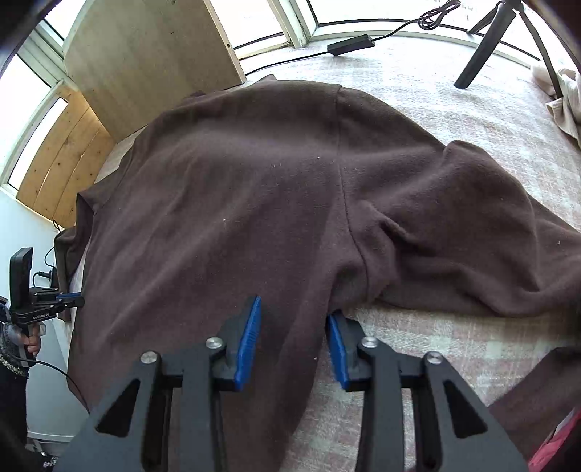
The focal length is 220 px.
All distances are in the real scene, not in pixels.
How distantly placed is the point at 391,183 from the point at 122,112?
0.662m

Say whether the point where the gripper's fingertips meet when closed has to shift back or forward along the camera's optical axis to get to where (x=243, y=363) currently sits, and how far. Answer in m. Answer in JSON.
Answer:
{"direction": "back", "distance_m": 0.060}

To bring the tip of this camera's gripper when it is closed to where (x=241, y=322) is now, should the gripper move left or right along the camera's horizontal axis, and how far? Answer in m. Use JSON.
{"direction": "left", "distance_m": 0.023}

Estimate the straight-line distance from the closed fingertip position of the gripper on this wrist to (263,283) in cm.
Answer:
2.4

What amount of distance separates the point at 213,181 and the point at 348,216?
10.5cm

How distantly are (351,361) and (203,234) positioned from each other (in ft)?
0.388

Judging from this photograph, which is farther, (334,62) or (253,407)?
(334,62)

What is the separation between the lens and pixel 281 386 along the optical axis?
10.0 cm

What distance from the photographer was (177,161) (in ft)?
0.618

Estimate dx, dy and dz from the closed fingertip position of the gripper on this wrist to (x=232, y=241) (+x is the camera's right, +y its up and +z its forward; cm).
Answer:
(-3.7, 3.8, 0.3)

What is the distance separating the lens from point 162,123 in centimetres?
22.3

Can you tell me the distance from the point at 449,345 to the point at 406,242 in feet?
0.228

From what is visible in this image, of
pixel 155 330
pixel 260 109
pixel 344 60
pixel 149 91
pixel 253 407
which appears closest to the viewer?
pixel 253 407

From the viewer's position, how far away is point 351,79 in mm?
219

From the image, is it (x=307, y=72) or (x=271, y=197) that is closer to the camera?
(x=271, y=197)

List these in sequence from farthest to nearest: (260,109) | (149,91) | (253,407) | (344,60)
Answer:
(149,91)
(344,60)
(260,109)
(253,407)

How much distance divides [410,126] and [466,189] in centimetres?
6.1

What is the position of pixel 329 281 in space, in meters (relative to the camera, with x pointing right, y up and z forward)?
(0.018, -0.018, 0.103)

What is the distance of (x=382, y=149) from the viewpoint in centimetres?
12.7

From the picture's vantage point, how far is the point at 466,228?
0.301 feet

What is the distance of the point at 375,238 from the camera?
0.105m

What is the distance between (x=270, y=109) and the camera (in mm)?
166

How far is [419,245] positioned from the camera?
0.103 m

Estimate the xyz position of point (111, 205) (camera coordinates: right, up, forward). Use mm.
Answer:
(-249, 53, 232)

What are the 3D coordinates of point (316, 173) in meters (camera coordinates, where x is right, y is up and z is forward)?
(0.014, 0.042, 0.128)

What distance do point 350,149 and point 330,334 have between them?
0.370ft

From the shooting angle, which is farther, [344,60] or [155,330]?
[344,60]
